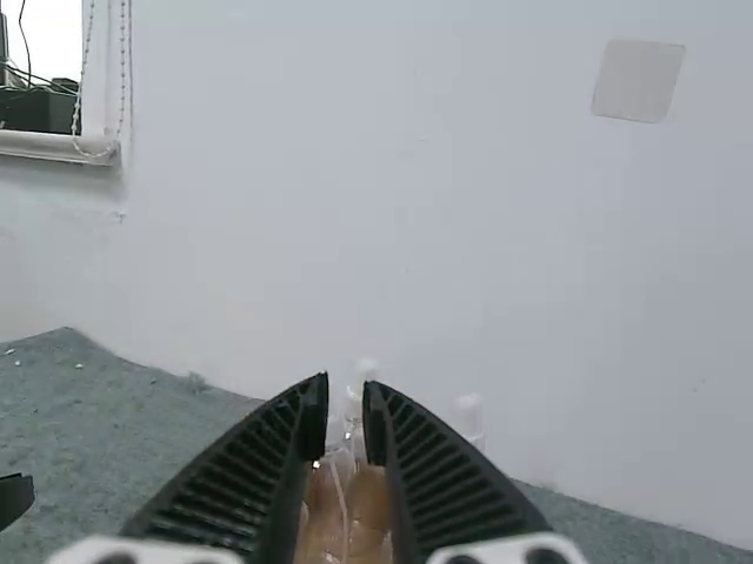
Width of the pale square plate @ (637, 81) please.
7.0cm
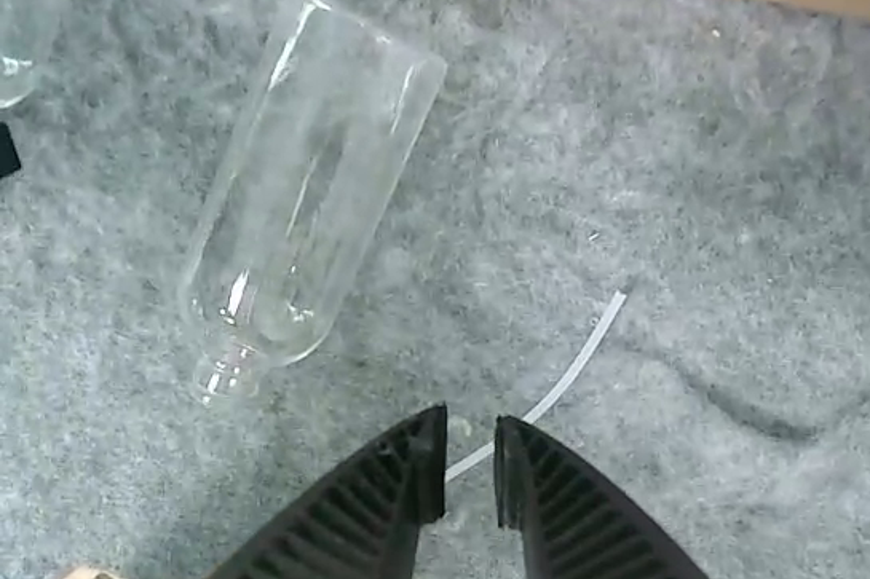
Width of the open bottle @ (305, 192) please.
5.2cm
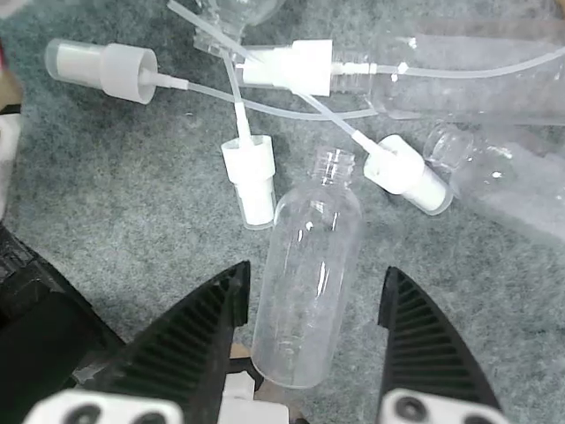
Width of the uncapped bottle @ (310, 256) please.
4.7cm
